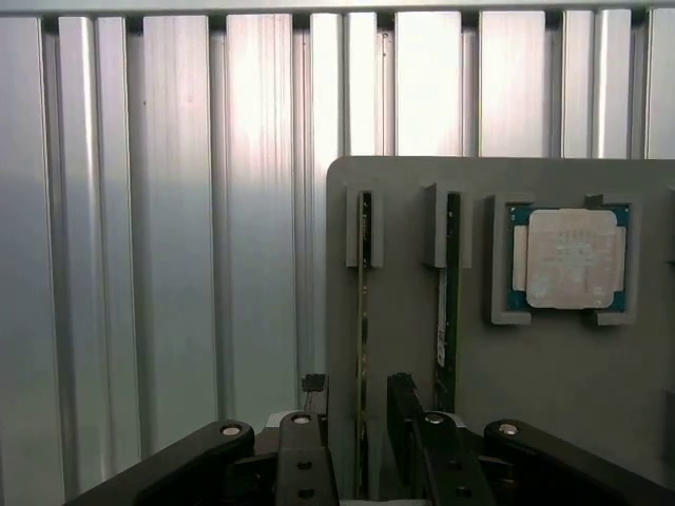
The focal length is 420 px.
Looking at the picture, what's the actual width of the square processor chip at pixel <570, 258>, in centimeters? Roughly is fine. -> It's about 4 centimeters across.
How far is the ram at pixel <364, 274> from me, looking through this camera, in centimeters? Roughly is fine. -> Roughly 18 centimeters from the viewpoint.
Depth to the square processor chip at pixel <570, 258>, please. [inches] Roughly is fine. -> About 7 inches.
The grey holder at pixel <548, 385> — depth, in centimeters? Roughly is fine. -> That's 19 centimeters.
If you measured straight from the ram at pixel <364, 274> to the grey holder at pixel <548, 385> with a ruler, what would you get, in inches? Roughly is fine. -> About 4 inches apart.
